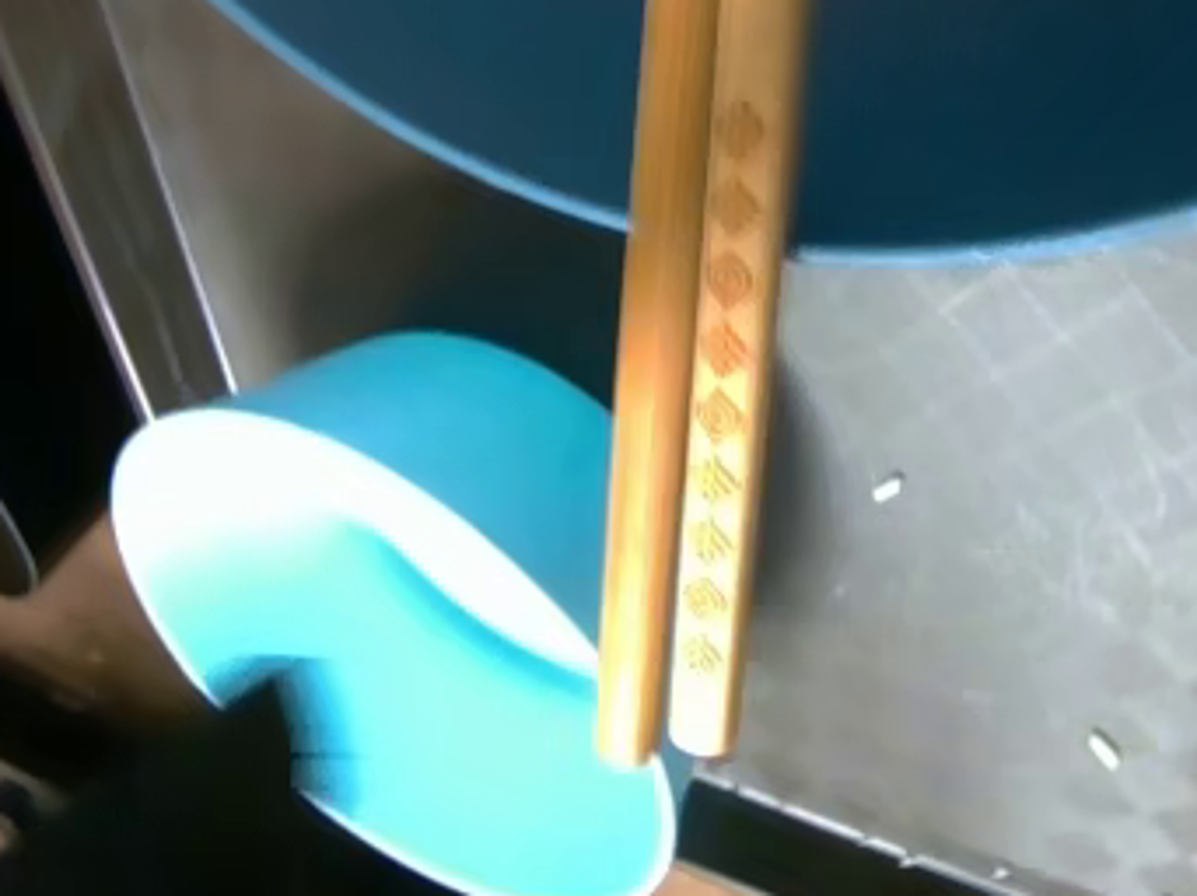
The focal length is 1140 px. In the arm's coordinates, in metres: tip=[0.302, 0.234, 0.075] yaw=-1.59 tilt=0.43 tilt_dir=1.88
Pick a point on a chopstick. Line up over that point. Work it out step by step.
Chopstick: pixel (701, 355)
Going straight down, the gripper lands at: (1000, 288)
Offset right in the picture: about -0.017 m
Offset up in the picture: about 0.020 m, after correcting for the viewing angle (in raw pixels, the point is below the landing spot)
Picture right, in the arm's axes = (cos(yaw), sin(yaw)) = (cos(-1.59), sin(-1.59)) = (-0.019, -1.000)
Picture up, in the arm's axes = (-sin(yaw), cos(yaw)) = (1.000, -0.019)
Move = offset right * picture right + offset up * picture up = -0.017 * (-0.019, -1.000) + 0.020 * (1.000, -0.019) = (0.020, 0.017) m
Goal = tip + move = (0.302, 0.234) + (0.020, 0.017) = (0.322, 0.251) m
Length of the move = sqrt(0.020^2 + 0.017^2) = 0.026 m
Lined up to begin with (within 0.02 m)? 0.026 >= 0.02, so no
